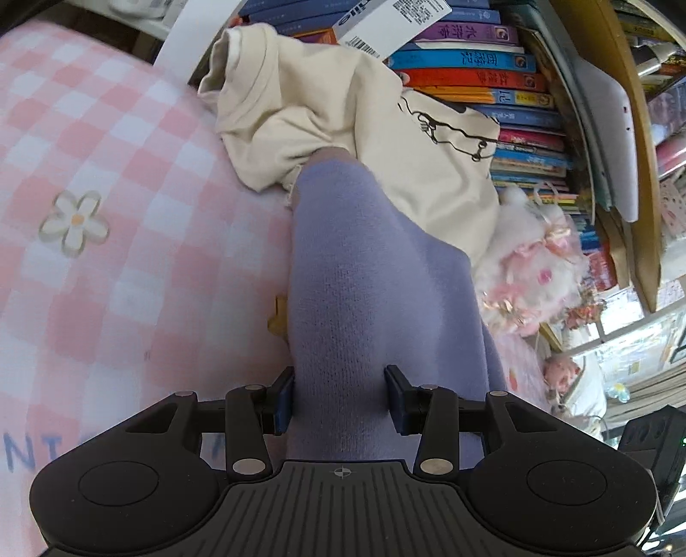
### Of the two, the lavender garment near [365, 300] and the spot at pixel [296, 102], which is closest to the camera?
the lavender garment near [365, 300]

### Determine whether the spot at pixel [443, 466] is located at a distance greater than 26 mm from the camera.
yes

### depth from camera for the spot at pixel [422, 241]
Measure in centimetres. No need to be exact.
22 cm

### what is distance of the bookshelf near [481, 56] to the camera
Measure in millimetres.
236 mm

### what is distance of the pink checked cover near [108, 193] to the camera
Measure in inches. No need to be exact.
5 in

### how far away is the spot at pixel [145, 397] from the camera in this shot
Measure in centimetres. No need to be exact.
12 cm

